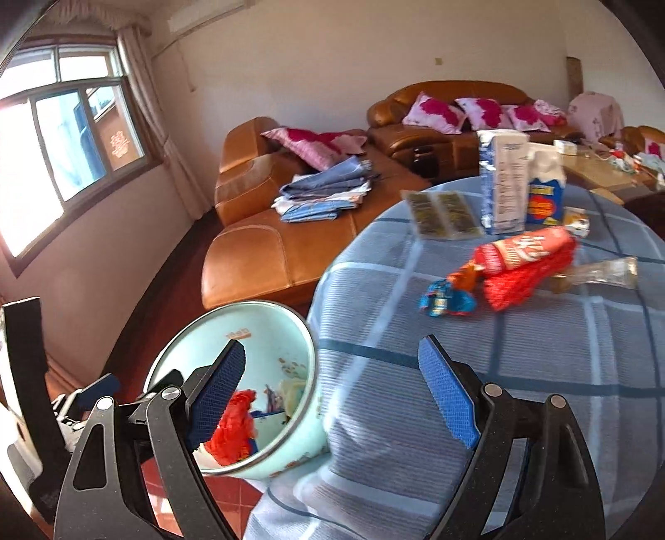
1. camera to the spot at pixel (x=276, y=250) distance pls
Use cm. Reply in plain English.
It's roughly 89cm from the lens.
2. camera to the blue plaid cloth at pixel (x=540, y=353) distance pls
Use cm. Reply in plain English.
It's roughly 15cm from the lens.
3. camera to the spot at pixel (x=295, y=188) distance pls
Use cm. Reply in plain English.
It's roughly 100cm from the lens.
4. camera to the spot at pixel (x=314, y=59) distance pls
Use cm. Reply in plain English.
It's roughly 184cm from the lens.
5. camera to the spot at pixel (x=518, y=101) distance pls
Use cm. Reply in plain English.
It's roughly 166cm from the lens.
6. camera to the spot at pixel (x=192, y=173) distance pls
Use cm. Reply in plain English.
It's roughly 228cm from the lens.
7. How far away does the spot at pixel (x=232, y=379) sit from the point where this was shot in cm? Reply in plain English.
Looks like 10cm.
